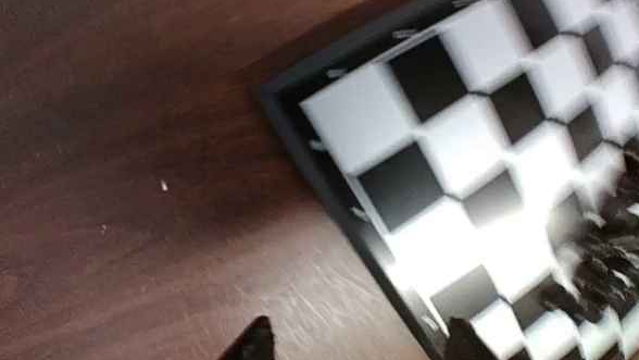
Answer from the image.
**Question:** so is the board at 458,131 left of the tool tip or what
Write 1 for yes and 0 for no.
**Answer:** 0

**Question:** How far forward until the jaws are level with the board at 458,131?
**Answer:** 7.4 centimeters

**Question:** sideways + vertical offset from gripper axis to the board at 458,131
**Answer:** right: 3.9 centimeters, up: 3.2 centimeters

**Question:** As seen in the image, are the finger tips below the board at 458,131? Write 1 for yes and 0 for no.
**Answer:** 1

